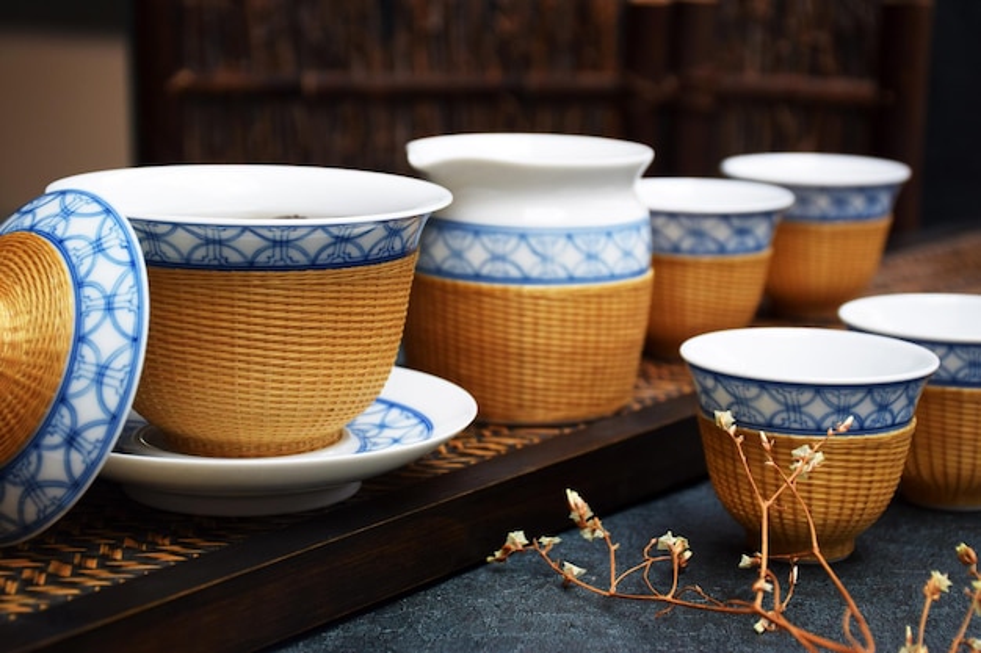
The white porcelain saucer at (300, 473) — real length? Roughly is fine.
97 millimeters.
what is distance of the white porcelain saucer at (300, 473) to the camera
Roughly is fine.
516 millimeters.
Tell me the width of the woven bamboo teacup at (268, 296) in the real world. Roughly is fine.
96 millimeters.
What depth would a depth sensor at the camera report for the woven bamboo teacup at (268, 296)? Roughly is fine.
520 millimeters.
